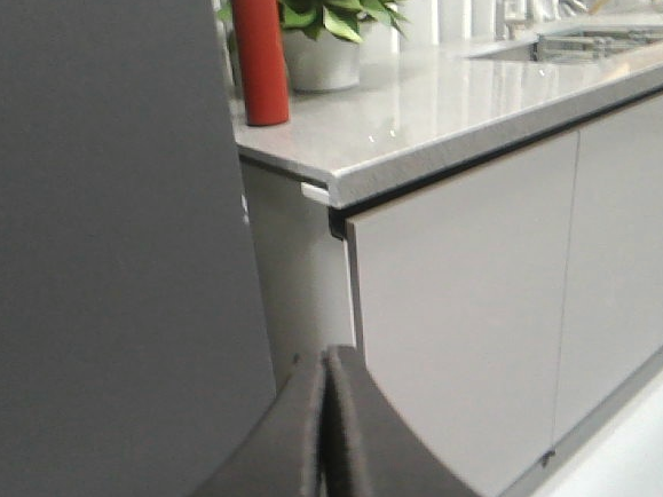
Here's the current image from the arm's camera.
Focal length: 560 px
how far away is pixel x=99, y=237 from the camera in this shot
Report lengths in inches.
17.9 inches
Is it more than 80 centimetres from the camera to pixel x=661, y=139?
Yes
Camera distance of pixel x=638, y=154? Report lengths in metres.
1.197 metres
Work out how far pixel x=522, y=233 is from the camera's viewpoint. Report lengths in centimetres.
99.2 centimetres
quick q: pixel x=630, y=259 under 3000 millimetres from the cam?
Yes
